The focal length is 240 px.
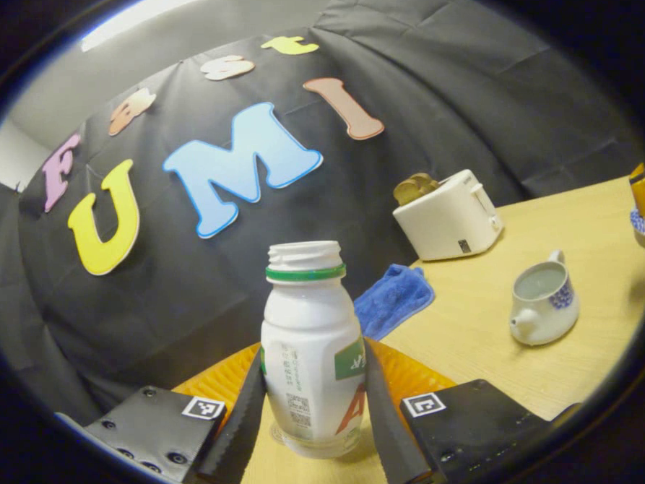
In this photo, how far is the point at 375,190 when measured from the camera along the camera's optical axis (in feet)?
1.909

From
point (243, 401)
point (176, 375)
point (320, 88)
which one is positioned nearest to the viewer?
point (243, 401)

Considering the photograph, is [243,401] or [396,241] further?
[396,241]

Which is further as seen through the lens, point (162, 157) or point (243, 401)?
point (162, 157)

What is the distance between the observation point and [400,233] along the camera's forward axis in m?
0.582

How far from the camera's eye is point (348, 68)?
2.107 feet

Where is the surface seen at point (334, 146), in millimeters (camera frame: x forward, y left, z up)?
(572, -35, 295)

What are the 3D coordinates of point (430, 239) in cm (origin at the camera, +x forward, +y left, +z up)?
(49.9, -25.7, 0.6)

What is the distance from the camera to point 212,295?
486 mm

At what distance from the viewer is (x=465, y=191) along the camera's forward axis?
0.363 meters

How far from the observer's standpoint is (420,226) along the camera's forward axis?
501 mm

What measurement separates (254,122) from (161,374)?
907mm

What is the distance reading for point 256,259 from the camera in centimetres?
50.7

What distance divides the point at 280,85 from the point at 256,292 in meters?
0.718

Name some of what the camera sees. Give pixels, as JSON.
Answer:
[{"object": "white teapot", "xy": [542, 303]}, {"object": "clear coaster", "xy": [343, 449]}, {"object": "white water bottle", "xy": [310, 339]}, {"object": "blue-white dish", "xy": [641, 225]}]

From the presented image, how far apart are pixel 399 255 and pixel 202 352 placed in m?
0.608

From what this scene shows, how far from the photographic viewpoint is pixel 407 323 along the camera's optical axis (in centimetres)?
36.7

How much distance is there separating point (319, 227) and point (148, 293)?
0.491 meters
